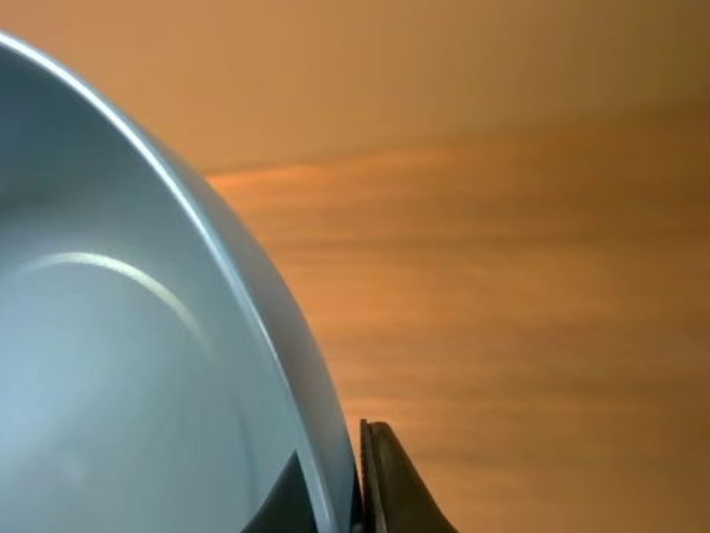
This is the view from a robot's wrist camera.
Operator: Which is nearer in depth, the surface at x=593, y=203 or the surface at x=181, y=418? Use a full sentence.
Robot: Comparing the surface at x=593, y=203 with the surface at x=181, y=418, the nearer to the camera is the surface at x=181, y=418.
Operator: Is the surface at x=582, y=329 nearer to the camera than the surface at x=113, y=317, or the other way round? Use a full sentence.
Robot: Of the surface at x=582, y=329 and the surface at x=113, y=317, the one nearer the lens is the surface at x=113, y=317.
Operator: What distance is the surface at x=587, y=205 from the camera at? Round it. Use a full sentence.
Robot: The depth of the surface at x=587, y=205 is 39 cm.
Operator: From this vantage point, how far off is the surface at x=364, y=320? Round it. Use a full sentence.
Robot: The depth at the surface at x=364, y=320 is 37 cm.
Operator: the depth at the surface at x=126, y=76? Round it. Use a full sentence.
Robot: The surface at x=126, y=76 lies at roughly 39 cm from the camera.
